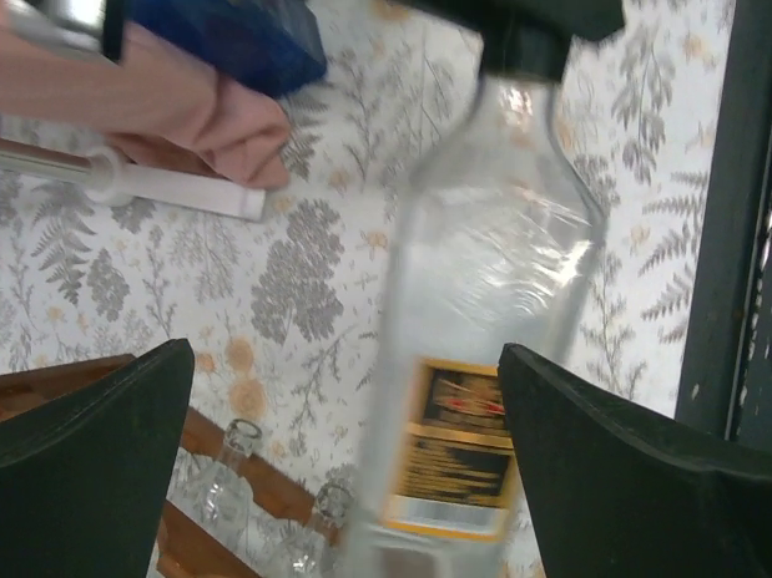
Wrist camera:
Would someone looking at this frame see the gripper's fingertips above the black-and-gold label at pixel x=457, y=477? yes
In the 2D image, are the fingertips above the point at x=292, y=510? yes
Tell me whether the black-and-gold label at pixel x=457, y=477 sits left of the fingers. no
